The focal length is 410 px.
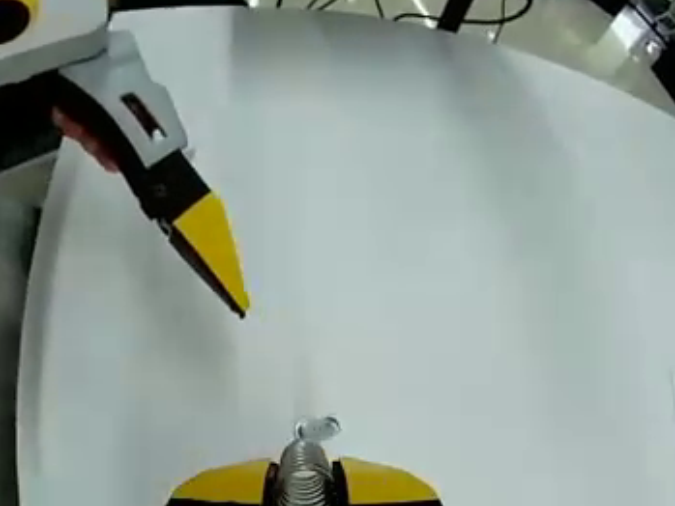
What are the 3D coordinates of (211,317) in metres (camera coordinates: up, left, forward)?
(-0.039, 0.076, 0.239)

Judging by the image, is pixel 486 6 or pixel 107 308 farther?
pixel 486 6

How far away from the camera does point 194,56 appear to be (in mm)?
346

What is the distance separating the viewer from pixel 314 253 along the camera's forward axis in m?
0.275

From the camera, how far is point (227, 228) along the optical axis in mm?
152

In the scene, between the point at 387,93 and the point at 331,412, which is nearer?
the point at 331,412

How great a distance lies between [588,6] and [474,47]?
4385mm

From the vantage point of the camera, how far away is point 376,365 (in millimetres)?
248

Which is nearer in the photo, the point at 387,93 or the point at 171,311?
the point at 171,311

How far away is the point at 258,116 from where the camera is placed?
0.323m

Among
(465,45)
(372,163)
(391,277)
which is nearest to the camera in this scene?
(391,277)

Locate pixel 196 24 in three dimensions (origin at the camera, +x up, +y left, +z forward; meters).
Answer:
(0.250, 0.142, 0.373)

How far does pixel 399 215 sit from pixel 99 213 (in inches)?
8.58

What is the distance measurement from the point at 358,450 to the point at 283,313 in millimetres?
96

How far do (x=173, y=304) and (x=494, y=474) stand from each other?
0.780ft

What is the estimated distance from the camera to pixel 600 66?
2270 mm

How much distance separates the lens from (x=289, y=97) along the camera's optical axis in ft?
1.118

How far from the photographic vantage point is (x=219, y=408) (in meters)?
0.215

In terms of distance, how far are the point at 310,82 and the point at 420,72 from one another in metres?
0.127

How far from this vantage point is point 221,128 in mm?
308

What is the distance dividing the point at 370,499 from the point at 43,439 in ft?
0.692

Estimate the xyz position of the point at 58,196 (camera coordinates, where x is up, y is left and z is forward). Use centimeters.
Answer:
(4.7, 20.3, 25.1)

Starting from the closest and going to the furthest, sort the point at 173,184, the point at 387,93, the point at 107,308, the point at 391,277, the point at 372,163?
the point at 173,184
the point at 107,308
the point at 391,277
the point at 372,163
the point at 387,93
